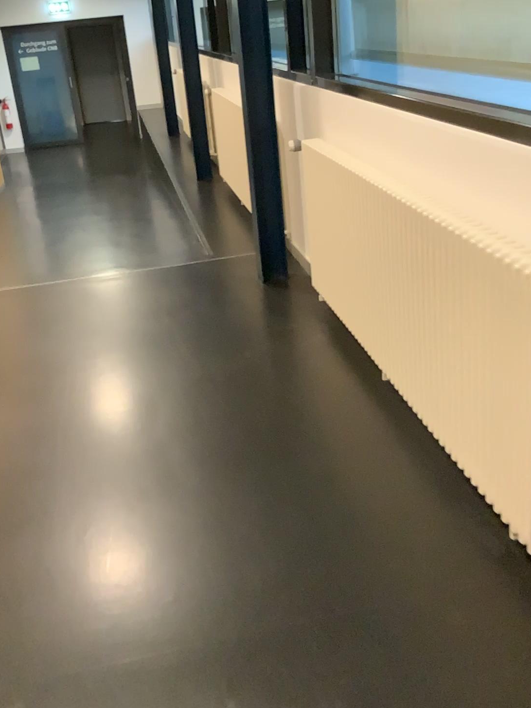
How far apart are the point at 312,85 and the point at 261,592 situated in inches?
101

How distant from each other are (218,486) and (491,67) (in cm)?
165

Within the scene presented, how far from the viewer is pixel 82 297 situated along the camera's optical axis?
4.45 m

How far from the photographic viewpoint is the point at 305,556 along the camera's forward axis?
221cm

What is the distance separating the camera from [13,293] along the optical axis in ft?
15.2

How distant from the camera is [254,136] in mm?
4301

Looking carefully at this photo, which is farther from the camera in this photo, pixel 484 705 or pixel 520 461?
pixel 520 461

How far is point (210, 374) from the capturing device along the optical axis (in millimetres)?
3374

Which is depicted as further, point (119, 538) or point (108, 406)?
point (108, 406)

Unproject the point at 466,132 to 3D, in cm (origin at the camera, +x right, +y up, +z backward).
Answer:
(57, 63, -218)

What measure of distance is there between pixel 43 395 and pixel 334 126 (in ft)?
5.70

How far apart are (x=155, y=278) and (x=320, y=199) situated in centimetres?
139

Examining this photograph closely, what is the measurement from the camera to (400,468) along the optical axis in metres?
2.57

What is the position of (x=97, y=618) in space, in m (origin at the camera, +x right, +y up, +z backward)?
(-0.44, -0.69, -2.06)

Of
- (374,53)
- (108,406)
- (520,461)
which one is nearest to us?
(520,461)

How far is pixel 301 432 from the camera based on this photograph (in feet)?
9.36

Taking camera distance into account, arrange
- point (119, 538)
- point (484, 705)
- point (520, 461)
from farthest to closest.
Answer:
1. point (119, 538)
2. point (520, 461)
3. point (484, 705)

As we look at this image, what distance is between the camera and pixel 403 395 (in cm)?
287

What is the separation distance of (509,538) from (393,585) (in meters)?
0.37

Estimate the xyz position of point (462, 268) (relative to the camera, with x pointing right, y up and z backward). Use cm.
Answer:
(54, 24, -213)

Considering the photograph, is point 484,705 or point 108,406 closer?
point 484,705

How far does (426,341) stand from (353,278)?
0.80 m

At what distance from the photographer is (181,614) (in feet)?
6.71
